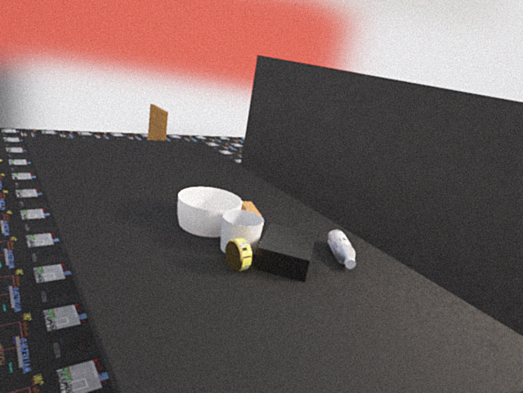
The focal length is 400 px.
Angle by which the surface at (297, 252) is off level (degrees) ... 1
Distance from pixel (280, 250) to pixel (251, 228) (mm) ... 102
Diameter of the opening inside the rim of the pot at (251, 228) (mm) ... 116
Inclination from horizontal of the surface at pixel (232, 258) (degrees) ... 90
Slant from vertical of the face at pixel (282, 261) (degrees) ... 0
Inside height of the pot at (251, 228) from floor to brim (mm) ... 97
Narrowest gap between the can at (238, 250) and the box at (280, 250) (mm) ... 26
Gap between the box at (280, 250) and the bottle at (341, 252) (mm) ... 60
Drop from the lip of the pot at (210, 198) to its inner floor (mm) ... 90
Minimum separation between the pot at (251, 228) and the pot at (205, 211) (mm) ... 17
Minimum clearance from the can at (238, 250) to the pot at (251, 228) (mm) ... 19
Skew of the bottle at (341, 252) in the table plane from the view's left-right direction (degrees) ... 85
